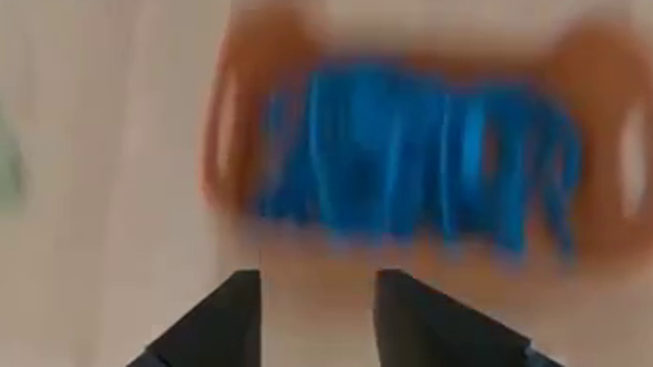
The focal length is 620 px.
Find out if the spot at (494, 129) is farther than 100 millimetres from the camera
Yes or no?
Yes

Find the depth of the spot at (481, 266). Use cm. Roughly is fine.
Roughly 25 centimetres

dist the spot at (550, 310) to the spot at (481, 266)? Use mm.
Roughly 31 millimetres

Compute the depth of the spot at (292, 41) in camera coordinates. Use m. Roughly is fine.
Roughly 0.26 metres

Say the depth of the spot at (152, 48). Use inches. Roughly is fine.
Roughly 12 inches

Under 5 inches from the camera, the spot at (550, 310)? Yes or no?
No

